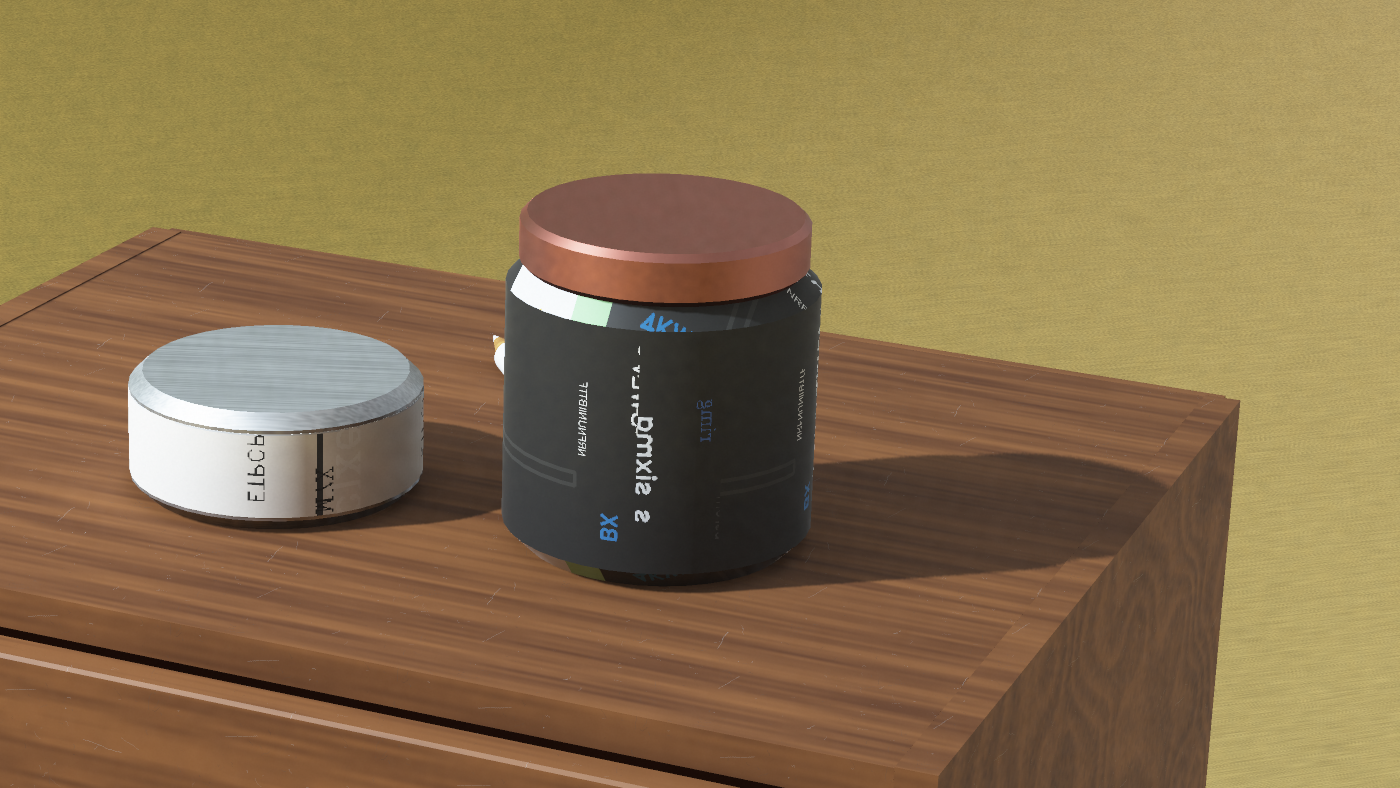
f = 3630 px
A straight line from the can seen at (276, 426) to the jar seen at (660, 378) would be 12 centimeters long.
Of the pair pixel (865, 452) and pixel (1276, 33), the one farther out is pixel (1276, 33).
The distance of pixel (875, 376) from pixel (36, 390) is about 27 centimeters.
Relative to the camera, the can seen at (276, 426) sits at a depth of 101 centimeters.
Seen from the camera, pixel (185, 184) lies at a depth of 299 centimeters.
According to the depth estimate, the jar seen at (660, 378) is 97 centimeters from the camera.
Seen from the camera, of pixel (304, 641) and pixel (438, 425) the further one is pixel (438, 425).
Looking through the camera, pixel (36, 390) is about 113 centimeters away.
